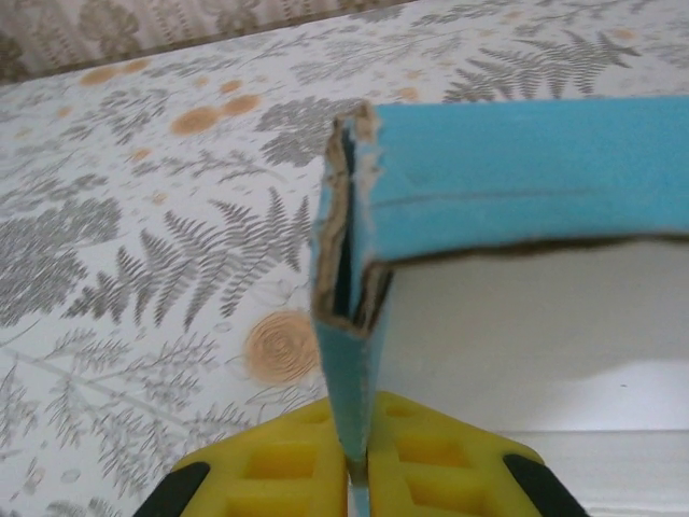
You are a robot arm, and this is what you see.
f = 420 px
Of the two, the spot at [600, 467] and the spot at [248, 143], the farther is the spot at [248, 143].
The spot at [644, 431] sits 0.16 m from the camera.
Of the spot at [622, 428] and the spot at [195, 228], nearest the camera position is the spot at [622, 428].
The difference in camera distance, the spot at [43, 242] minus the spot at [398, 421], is 0.21 m.
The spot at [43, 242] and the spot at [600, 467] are 0.34 m apart.
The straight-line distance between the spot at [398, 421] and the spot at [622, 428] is 0.13 m.
